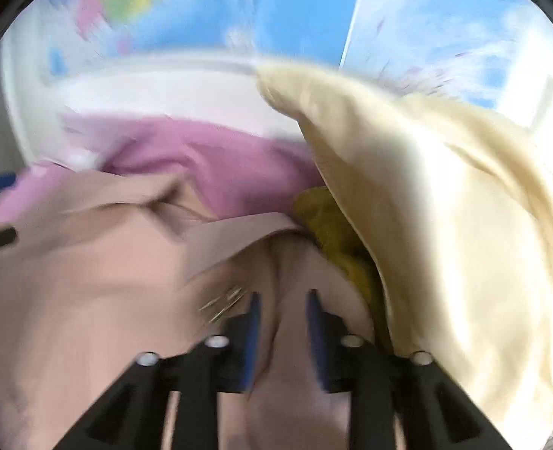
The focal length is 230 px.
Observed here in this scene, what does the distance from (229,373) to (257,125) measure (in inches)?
8.54

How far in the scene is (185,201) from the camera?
0.244 metres

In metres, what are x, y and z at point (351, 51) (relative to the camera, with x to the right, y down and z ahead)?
(0.057, -0.138, 0.136)

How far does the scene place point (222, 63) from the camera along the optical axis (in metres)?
0.180

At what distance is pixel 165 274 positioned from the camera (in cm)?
16.4

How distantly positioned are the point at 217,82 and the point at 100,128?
27.1 centimetres

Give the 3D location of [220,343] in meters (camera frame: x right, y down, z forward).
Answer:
(-0.019, 0.040, 0.069)

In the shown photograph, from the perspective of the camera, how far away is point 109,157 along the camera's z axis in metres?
0.299

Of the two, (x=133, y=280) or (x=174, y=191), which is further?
(x=174, y=191)

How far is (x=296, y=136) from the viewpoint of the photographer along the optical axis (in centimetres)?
21.2

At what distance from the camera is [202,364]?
2.24 inches

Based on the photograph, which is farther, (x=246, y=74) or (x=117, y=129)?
(x=117, y=129)

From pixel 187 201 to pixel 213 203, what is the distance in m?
0.030

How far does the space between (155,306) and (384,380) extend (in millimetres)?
157

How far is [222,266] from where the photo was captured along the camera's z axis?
16.7 cm

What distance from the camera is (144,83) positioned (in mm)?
222

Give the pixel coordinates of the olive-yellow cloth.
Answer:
(330, 221)

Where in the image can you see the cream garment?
(450,214)

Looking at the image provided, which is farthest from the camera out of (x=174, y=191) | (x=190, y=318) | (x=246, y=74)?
(x=174, y=191)
